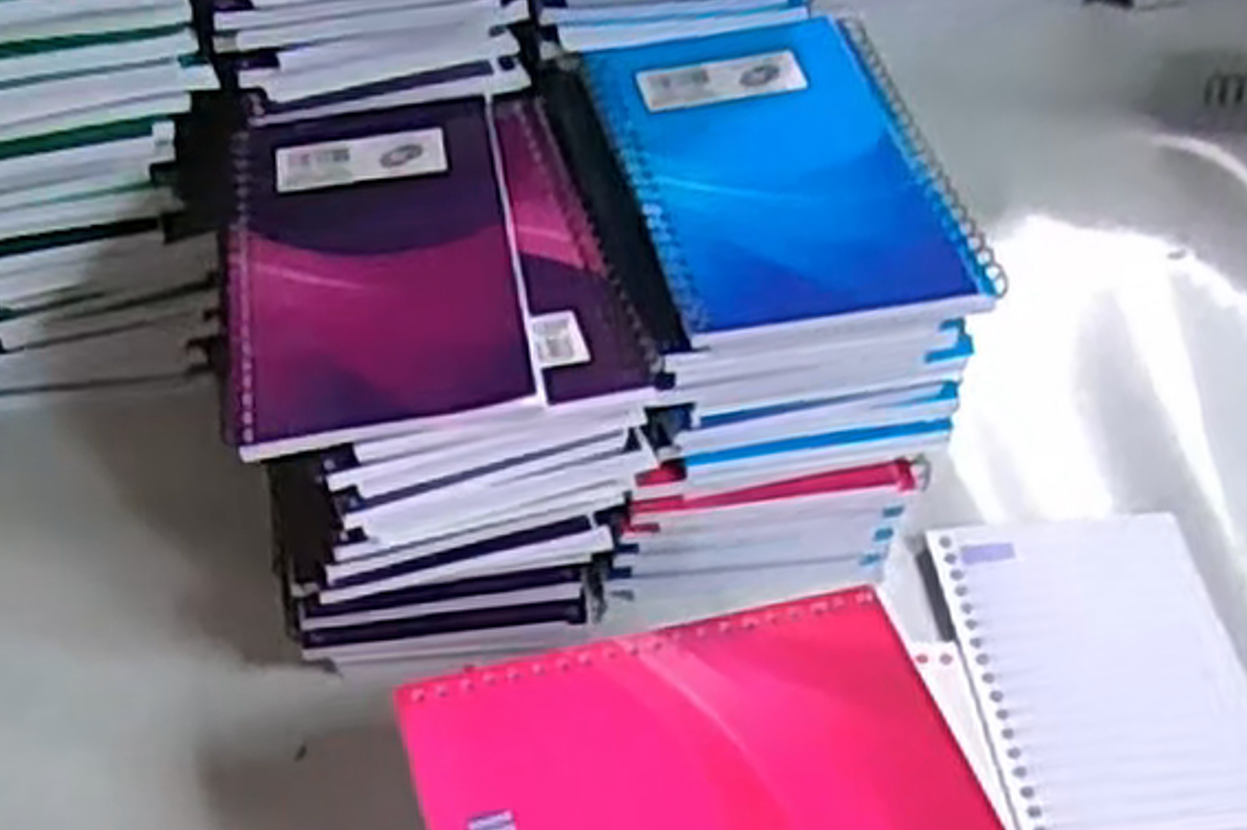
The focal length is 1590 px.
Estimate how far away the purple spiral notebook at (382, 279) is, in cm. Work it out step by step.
Endpoints: (382, 110), (382, 434)
Physical span ~ 9.2 cm
Span in pixels = 434 - 110 = 324 px
Distance = focal length * physical span / span in pixels = 1590 * 9.2 / 324 = 45.1 cm
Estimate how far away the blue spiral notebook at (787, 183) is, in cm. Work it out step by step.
Endpoints: (573, 68), (1001, 292)
Physical span ~ 14.2 cm
Span in pixels = sqrt((1001 - 573)**2 + (292 - 68)**2) = 483 px
Distance = focal length * physical span / span in pixels = 1590 * 14.2 / 483 = 46.7 cm
